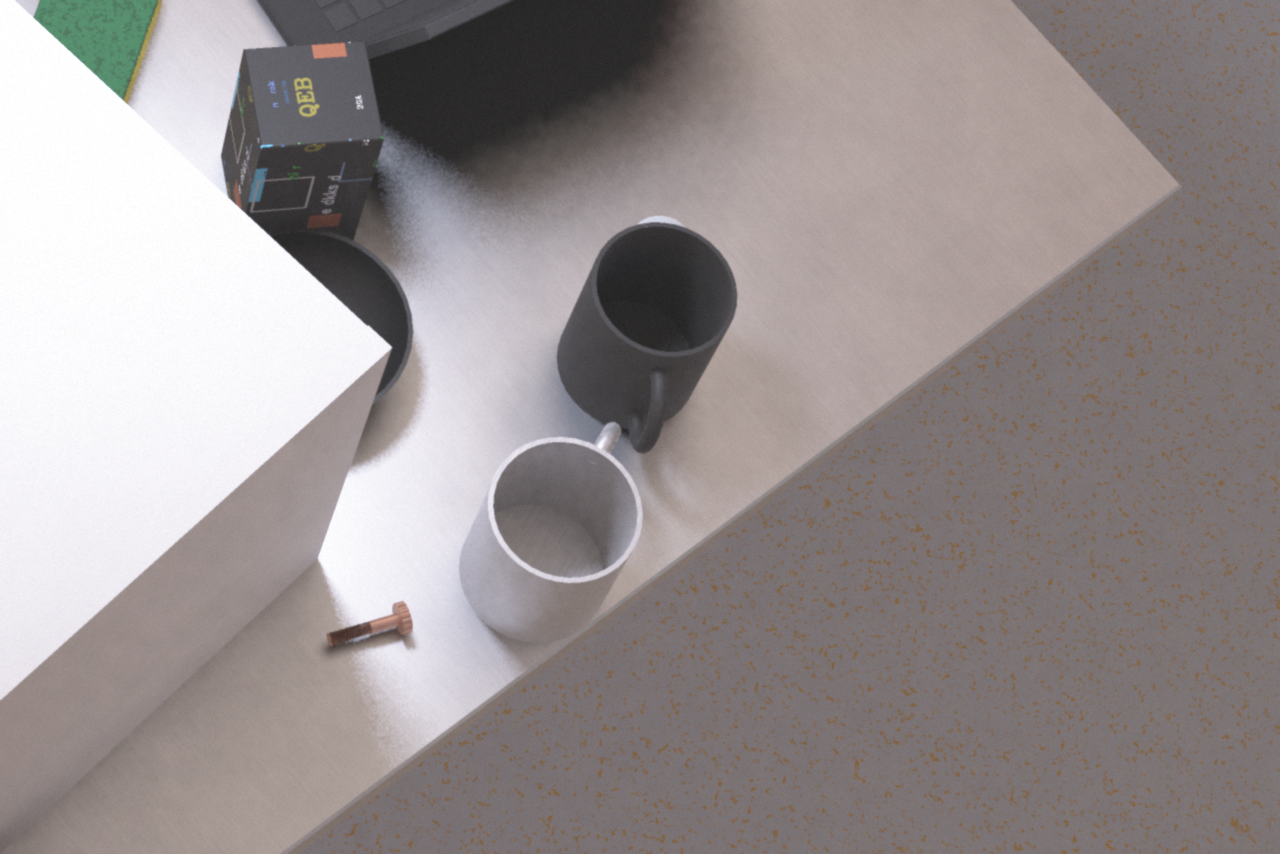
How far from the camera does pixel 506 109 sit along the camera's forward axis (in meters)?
2.076

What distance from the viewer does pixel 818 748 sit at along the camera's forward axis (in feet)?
9.642

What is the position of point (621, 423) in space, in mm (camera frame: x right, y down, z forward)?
(-11, -2, 1996)

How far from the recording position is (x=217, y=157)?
2017 millimetres

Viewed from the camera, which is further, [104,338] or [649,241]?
[649,241]

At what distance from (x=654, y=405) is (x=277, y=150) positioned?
264 millimetres

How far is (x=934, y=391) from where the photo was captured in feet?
10.222

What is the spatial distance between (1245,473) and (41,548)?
1799mm

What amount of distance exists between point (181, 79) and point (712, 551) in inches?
42.37

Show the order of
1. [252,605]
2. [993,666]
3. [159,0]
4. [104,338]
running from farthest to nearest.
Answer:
[993,666]
[159,0]
[252,605]
[104,338]

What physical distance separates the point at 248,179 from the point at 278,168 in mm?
32

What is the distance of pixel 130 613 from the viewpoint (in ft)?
5.356

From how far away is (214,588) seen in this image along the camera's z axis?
1.750m

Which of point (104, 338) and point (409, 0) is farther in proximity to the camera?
point (409, 0)

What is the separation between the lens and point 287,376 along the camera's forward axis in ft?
5.404

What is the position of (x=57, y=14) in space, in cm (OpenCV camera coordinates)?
(-35.4, -25.1, 198.7)

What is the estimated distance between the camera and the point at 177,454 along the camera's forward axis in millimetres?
1617
